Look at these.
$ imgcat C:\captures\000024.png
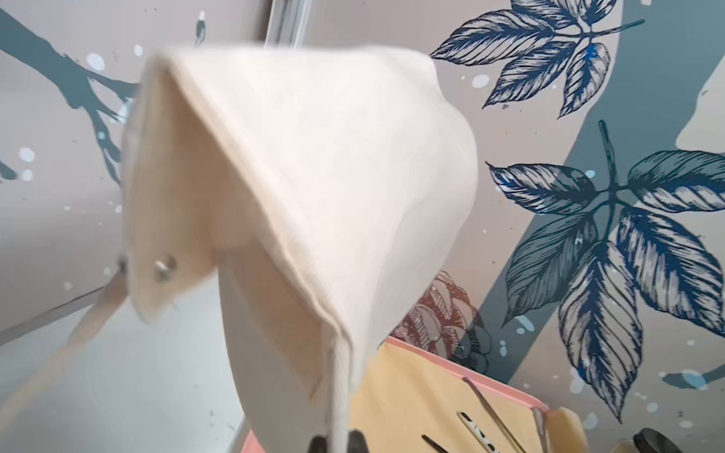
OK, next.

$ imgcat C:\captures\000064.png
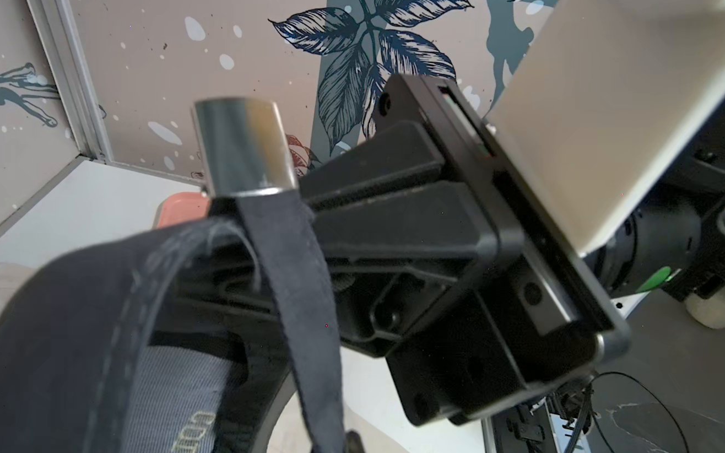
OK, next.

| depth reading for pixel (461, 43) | 0.564 meters. |
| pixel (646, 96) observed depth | 0.081 meters. |
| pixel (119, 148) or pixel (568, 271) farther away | Pixel (119, 148). |
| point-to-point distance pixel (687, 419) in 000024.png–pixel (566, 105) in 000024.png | 0.412 meters. |
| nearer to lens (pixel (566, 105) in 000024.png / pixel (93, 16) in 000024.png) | Pixel (93, 16) in 000024.png. |
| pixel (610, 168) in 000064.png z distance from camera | 0.092 meters. |
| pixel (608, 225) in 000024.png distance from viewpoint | 0.489 meters. |
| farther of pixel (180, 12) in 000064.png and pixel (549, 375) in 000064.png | Pixel (180, 12) in 000064.png. |
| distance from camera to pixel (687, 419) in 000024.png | 0.512 meters. |
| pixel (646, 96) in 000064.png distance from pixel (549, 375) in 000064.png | 0.063 meters. |
